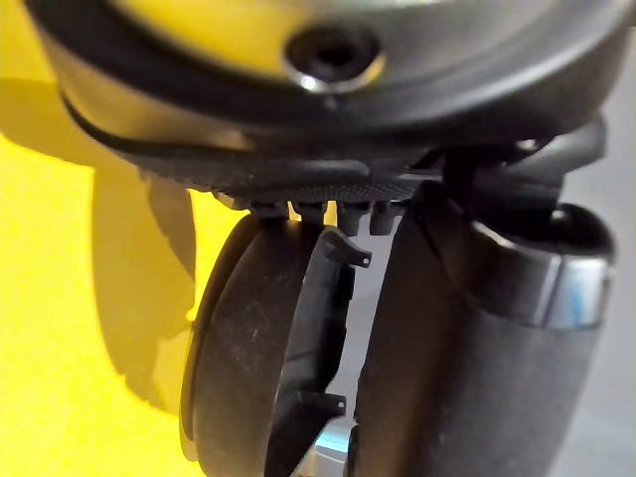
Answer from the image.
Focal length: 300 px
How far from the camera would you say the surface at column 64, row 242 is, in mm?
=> 82 mm
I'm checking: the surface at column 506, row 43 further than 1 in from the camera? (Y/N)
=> Y
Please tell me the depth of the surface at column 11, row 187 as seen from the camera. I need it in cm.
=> 7.1 cm
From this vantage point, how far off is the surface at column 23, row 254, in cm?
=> 7.4 cm
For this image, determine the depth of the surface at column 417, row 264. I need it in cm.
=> 6.3 cm
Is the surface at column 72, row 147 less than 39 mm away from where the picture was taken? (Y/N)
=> N
